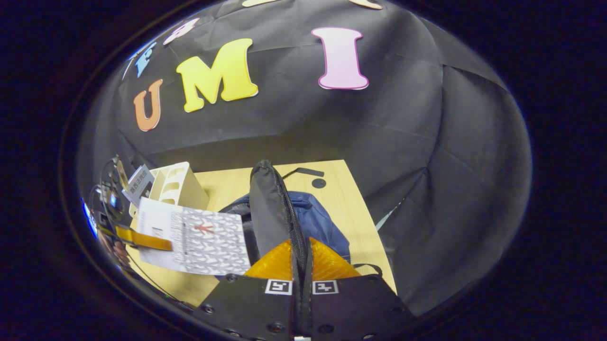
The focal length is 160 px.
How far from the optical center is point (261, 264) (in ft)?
0.303

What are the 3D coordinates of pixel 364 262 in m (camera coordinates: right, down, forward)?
(0.181, 0.249, 0.365)

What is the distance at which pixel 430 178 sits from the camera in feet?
1.972

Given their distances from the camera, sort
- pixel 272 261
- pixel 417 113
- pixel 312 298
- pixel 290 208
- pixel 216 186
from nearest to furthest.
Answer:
pixel 312 298, pixel 272 261, pixel 290 208, pixel 417 113, pixel 216 186

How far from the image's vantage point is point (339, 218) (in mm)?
495

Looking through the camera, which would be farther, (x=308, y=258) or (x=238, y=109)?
(x=238, y=109)

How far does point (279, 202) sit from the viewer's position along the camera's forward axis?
0.534 ft

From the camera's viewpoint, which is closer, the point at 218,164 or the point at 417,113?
the point at 417,113

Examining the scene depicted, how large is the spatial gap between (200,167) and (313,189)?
613mm

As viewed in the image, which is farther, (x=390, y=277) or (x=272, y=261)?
(x=390, y=277)

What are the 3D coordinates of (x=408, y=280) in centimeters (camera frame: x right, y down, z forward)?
(75.2, 75.5, 68.5)

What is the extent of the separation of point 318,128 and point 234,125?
0.339 metres

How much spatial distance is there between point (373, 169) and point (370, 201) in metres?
0.272

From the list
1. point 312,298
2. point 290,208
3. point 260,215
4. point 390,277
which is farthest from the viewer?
point 390,277

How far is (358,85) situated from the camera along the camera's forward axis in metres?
0.406

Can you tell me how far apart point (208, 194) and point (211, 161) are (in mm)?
200

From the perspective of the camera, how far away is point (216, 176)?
711 millimetres

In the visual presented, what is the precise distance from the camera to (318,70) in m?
0.381

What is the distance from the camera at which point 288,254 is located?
11.0 cm

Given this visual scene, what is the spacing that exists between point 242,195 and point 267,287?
58.4 centimetres

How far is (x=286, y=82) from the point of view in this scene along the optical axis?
421 mm

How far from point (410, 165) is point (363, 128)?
1.121 feet

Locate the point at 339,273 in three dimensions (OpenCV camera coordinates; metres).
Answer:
(0.025, 0.063, 0.081)
